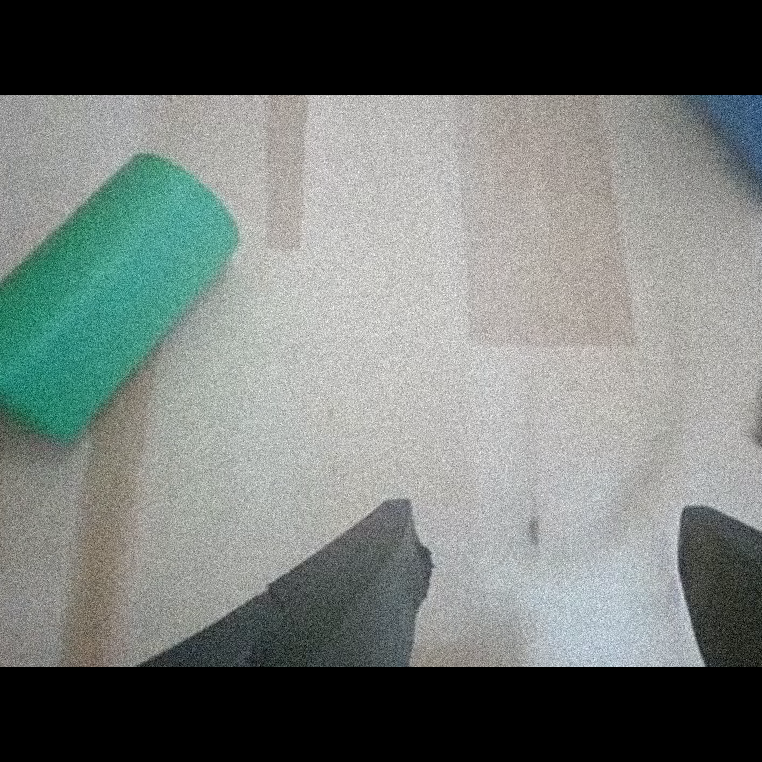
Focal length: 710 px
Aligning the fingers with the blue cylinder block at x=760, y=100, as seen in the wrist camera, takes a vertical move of 7 centimeters up.
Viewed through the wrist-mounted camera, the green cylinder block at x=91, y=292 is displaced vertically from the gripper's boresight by 3 centimeters up.
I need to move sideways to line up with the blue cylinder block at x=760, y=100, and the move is 7 centimeters to the right.
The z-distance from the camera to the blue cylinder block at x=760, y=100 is 20 centimeters.
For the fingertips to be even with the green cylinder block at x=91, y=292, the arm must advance 5 centimeters.
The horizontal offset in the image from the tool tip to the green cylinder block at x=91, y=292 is 9 centimeters to the left.
